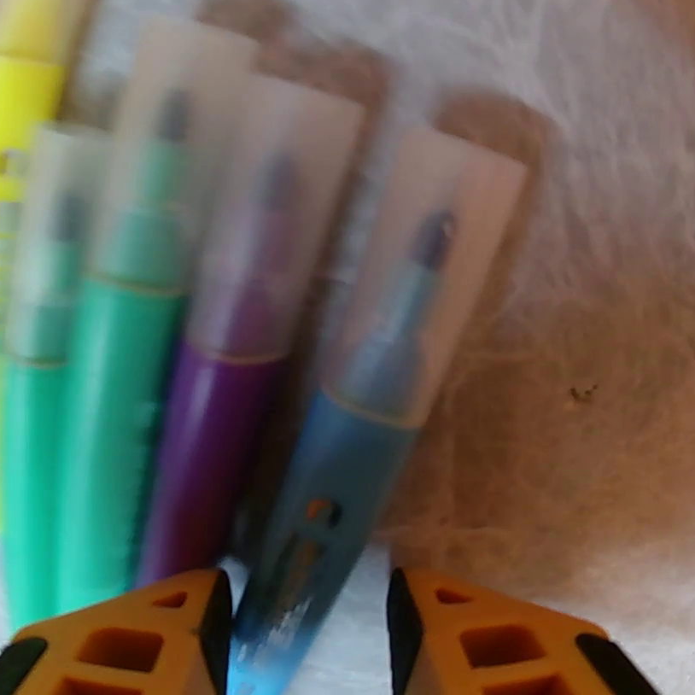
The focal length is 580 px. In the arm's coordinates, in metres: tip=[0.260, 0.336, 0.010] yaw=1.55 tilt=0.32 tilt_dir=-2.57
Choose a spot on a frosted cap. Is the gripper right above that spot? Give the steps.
Frosted cap: pixel (426, 274)
Going straight down, the gripper lands at: (307, 575)
Offset right in the image ≈ 0.016 m
Offset up in the image ≈ 0.053 m
Image right, in the arm's axes = (cos(yaw), sin(yaw)) = (cos(1.55), sin(1.55)) = (0.021, 1.000)
Image up, in the arm's axes = (-sin(yaw), cos(yaw)) = (-1.000, 0.021)
Move = offset right · image right + offset up · image up = 0.016 · (0.021, 1.000) + 0.053 · (-1.000, 0.021) = (-0.053, 0.017) m
New position = tip + move = (0.260, 0.336) + (-0.053, 0.017) = (0.207, 0.353) m
Length of the move = √((-0.053)² + 0.017²) = 0.056 m
Lined up (within 0.02 m)? 0.056 ≥ 0.02, so no
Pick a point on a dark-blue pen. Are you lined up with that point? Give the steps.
Dark-blue pen: pixel (331, 470)
Going straight down, the gripper lands at: (307, 575)
Offset right in the image ≈ 0.004 m
Offset up in the image ≈ 0.027 m
Image right, in the arm's axes = (cos(yaw), sin(yaw)) = (cos(1.55), sin(1.55)) = (0.021, 1.000)
Image up, in the arm's axes = (-sin(yaw), cos(yaw)) = (-1.000, 0.021)
Move = offset right · image right + offset up · image up = 0.004 · (0.021, 1.000) + 0.027 · (-1.000, 0.021) = (-0.027, 0.005) m
New position = tip + move = (0.260, 0.336) + (-0.027, 0.005) = (0.233, 0.341) m
Length of the move = √((-0.027)² + 0.005²) = 0.027 m
Lined up (within 0.02 m)? 0.027 ≥ 0.02, so no
